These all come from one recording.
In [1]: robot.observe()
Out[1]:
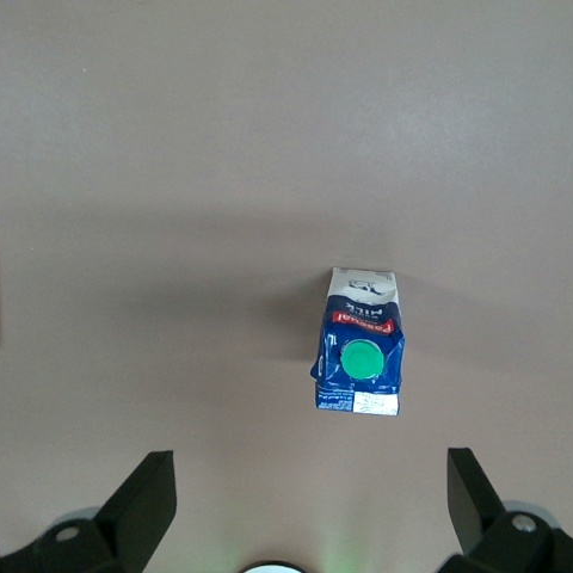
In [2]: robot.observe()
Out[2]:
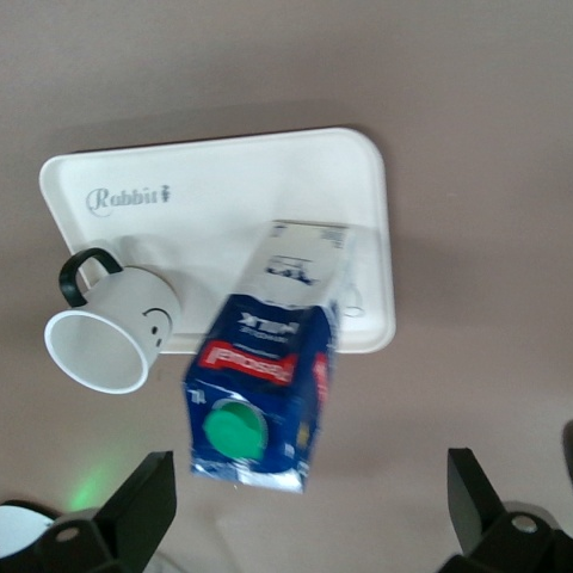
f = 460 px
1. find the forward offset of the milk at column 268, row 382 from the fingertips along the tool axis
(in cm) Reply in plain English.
Measured along the approach axis, the fingertips are short of the milk at column 268, row 382 by 9.4 cm.
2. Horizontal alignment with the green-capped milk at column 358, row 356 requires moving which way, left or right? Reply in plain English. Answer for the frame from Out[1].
To bring the tool in line with the green-capped milk at column 358, row 356, nudge it right.
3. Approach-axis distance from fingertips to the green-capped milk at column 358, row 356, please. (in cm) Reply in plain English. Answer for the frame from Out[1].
Looking down the gripper's axis, the fingertips are behind the green-capped milk at column 358, row 356 by 21.2 cm.
